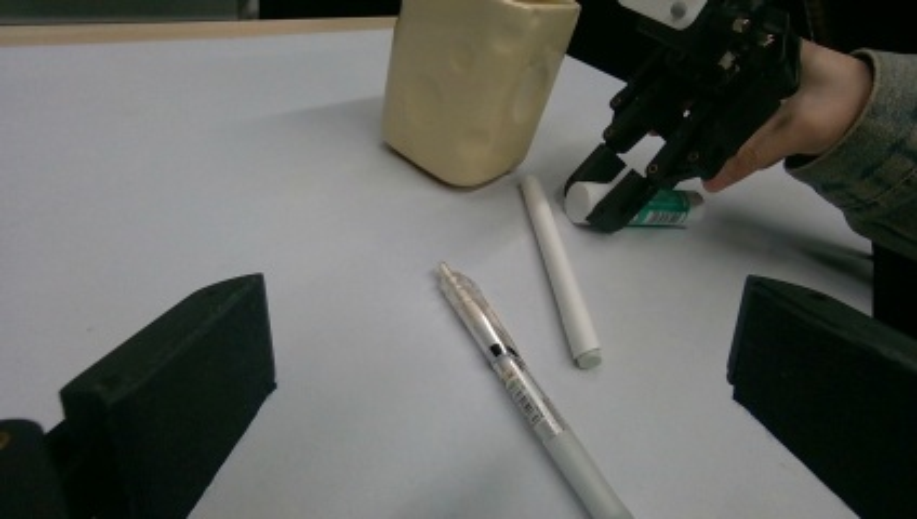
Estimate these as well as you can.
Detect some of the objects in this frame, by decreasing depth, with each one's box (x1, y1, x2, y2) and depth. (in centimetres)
- beige cup: [383, 0, 580, 186]; 24.6 cm
- white marker: [521, 177, 601, 370]; 20.3 cm
- white pen: [439, 264, 634, 519]; 16.1 cm

